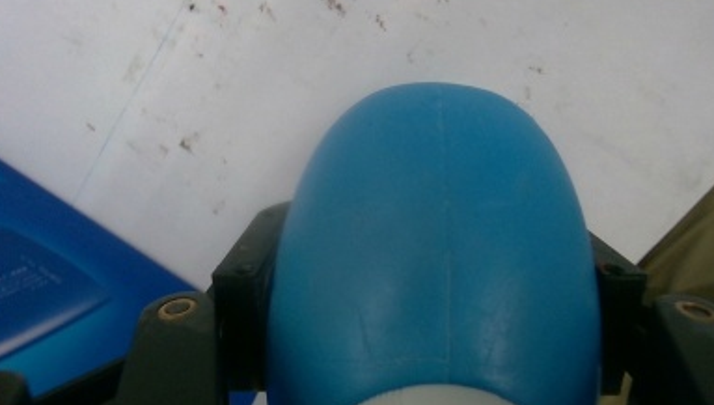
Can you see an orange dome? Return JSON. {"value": false}
which is deeper the spot at pixel (194, 226) or the spot at pixel (502, 251)
Return JSON. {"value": "spot at pixel (194, 226)"}
Depth estimate for the spot at pixel (466, 363), please. [cm] Return JSON. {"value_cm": 6.1}
Find a broad blue dome. Give the pixel, then the depth in cm. Return JSON. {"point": [435, 251], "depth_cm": 7.0}
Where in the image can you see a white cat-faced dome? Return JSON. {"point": null}
